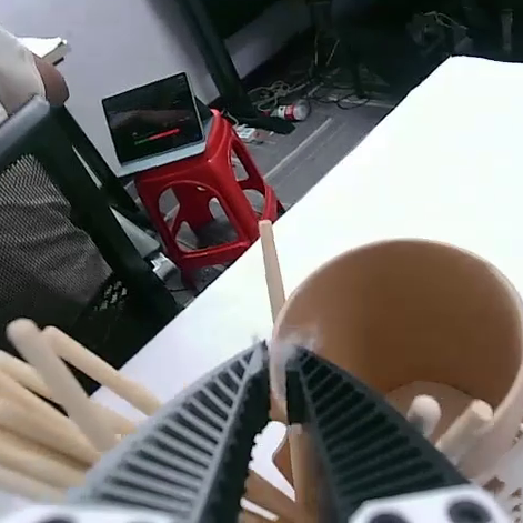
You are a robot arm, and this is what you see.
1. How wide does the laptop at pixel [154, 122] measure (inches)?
I'd put it at 9 in.
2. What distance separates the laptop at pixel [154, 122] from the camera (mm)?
1298 mm from the camera.
